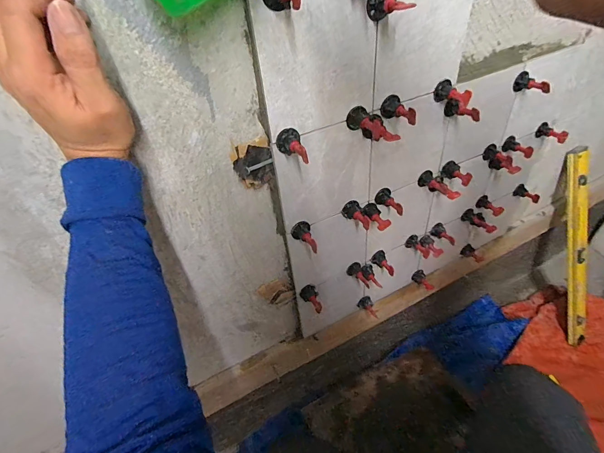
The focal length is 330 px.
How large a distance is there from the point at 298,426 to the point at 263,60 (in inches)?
36.49

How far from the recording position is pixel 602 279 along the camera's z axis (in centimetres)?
124.9

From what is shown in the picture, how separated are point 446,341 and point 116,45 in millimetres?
1057

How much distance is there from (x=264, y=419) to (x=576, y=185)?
1.027m

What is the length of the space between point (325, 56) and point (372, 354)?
0.854 metres

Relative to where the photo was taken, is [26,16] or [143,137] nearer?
[26,16]

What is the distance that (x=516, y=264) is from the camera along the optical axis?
113.6cm

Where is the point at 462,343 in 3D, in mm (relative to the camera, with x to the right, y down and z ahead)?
(493, 358, 1007)

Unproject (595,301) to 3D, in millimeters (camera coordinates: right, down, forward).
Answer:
(946, 244, 1060)

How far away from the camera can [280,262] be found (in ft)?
1.840

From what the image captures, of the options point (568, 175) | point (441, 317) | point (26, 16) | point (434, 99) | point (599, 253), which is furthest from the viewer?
point (599, 253)

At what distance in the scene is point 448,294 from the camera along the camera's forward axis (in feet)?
3.377

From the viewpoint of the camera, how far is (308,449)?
0.892 metres

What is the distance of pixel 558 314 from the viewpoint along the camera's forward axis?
107.3 cm

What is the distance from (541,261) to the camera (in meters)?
1.156

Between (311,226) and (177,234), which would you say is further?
(311,226)

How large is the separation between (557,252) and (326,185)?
107.0 cm

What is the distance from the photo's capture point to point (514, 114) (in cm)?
60.0

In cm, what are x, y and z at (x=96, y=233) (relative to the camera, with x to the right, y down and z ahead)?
(-16.9, 0.6, 27.1)

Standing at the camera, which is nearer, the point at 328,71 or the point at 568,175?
the point at 328,71

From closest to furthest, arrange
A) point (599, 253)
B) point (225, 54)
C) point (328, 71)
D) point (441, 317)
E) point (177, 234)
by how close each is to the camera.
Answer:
point (225, 54), point (328, 71), point (177, 234), point (441, 317), point (599, 253)

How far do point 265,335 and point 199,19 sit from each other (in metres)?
0.538

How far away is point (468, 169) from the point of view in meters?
0.645
